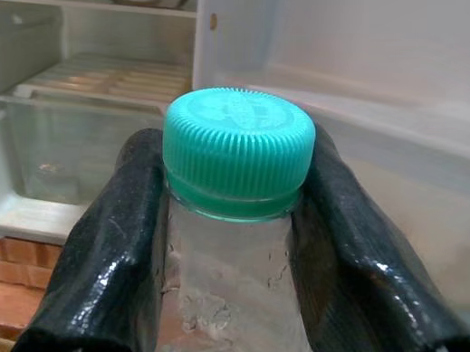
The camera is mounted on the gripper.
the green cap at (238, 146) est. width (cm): 2.8
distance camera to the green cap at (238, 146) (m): 0.063
